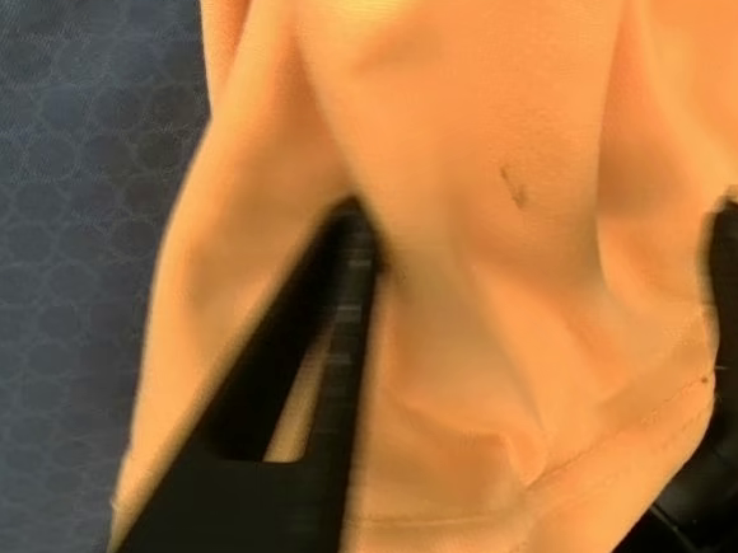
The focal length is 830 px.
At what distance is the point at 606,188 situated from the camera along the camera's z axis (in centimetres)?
12.2

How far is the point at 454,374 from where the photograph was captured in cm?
12.5

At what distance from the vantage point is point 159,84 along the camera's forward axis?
13.3cm

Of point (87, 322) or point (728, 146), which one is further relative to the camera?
point (87, 322)

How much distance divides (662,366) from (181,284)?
7.8cm

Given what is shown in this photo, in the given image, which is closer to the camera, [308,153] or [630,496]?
[308,153]

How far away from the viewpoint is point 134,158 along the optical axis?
0.138 metres

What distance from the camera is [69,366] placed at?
0.513 ft

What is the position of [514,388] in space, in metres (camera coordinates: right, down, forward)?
(0.023, 0.017, 0.127)

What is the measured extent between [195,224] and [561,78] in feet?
0.176

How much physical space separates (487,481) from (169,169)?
73 mm

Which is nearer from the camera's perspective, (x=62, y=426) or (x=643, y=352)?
(x=643, y=352)

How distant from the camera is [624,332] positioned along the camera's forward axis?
0.129m

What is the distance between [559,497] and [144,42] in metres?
0.101

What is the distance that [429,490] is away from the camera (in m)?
0.139

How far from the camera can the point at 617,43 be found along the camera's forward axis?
110 mm

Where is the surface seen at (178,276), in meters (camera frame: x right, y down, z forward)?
(-0.026, 0.000, 0.121)

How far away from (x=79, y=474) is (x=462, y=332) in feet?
0.298

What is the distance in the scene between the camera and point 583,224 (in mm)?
114

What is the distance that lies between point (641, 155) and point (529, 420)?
0.046 meters

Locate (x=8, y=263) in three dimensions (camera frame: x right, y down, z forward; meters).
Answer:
(-0.058, -0.002, 0.144)
